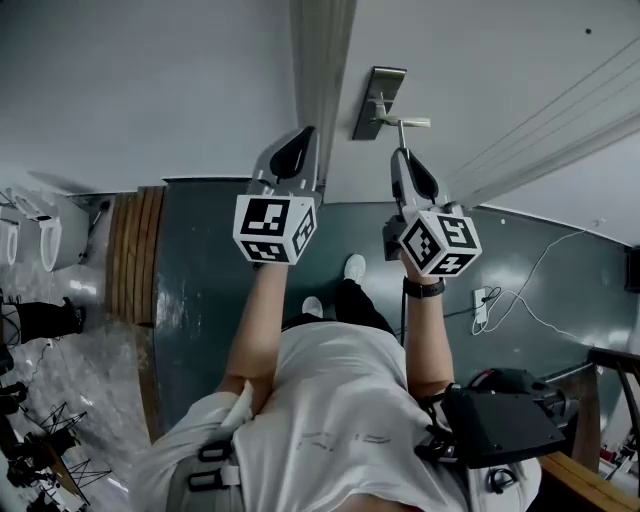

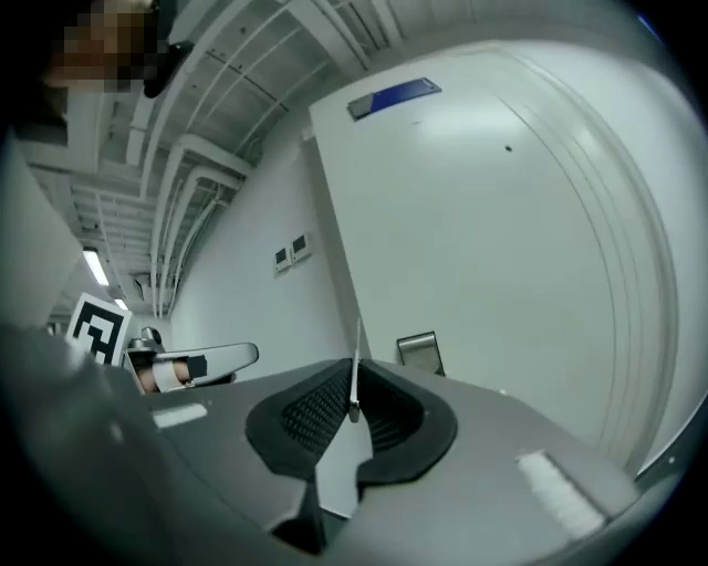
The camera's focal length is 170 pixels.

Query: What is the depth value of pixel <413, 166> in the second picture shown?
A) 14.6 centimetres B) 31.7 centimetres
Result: B
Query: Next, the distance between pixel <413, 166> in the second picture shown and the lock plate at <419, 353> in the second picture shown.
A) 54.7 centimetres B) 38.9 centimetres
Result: B
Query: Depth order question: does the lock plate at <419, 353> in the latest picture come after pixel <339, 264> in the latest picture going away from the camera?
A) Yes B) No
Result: B
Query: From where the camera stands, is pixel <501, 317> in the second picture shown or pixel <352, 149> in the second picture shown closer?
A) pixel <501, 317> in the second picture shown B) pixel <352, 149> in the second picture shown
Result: A
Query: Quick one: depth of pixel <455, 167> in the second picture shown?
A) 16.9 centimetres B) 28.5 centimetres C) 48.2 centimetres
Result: B
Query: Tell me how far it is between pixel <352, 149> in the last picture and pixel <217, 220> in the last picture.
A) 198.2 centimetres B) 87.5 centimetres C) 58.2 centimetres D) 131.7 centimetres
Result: D
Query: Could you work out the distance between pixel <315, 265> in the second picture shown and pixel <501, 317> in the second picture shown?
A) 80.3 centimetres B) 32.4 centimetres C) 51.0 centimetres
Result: C
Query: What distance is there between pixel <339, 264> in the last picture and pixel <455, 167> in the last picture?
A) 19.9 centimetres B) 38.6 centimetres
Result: B
